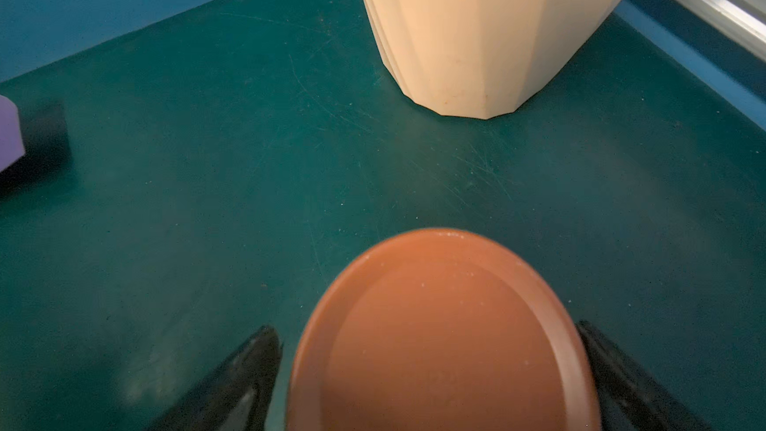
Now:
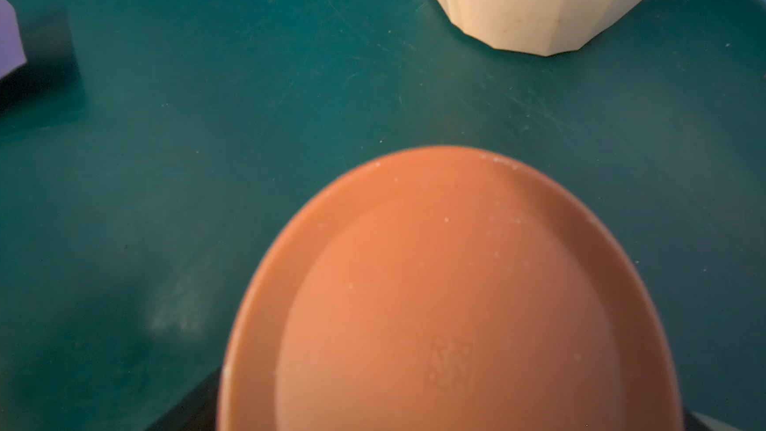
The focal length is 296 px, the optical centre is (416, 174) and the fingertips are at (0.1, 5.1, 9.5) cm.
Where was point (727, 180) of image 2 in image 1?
[646, 220]
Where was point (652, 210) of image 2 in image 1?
[582, 252]
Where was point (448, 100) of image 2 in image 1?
[401, 162]
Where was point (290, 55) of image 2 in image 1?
[263, 130]
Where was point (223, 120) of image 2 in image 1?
[201, 193]
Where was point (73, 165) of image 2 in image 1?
[62, 244]
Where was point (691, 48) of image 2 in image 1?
[611, 103]
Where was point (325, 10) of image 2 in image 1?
[294, 88]
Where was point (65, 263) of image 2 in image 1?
[48, 339]
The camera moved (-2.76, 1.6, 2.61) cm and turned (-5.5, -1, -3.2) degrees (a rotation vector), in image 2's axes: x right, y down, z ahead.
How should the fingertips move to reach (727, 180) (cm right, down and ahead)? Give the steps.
Match in image 1: (646, 220)
Lens distortion: small
With the camera's turn undone = (646, 220) rotated by (5.5, 1, 3.2) degrees = (649, 205)
Shift in x = 649 - 727 = -78 px
Pixels from centre = 649 - 416 = 233 px
Depth = (focal length · move right - pixels from centre · move ahead) / shift = (296 · (-2.76) - 233 · 2.61) / (-78) = (-816.96 - 608.13) / (-78) = -1425.09 / (-78) = 18.3 cm
Right of the camera = (x - centre x) · depth / focal length = (727 - 416) · 18.3 / 296 = 19.2 cm
Down from the camera = (y - centre y) · depth / focal length = (180 - 174) · 18.3 / 296 = 0.4 cm
From the fingertips = (right, down, depth) - fingertips = (19.2, 0.4, 18.3) - (0.1, 5.1, 9.5) = (19.1, -4.7, 8.8) cm
Between the fingers? no
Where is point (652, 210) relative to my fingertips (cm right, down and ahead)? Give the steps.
Match in image 1: (582, 252)
Lens distortion: small
With the camera's turn undone = (582, 252) rotated by (5.5, 1, 3.2) degrees = (581, 232)
Shift in x = 581 - 652 = -71 px
Pixels from centre = 581 - 416 = 165 px
Depth = (focal length · move right - pixels from centre · move ahead) / shift = (296 · (-2.76) - 165 · 2.61) / (-71) = (-816.96 - 430.65) / (-71) = -1247.61 / (-71) = 17.6 cm
Right of the camera ≈ 14.1 cm
Down from the camera ≈ 2.0 cm
From the fingertips = (right, down, depth) - fingertips = (14.1, 2.0, 17.6) - (0.1, 5.1, 9.5) = (14.0, -3.1, 8.1) cm
Between the fingers? no
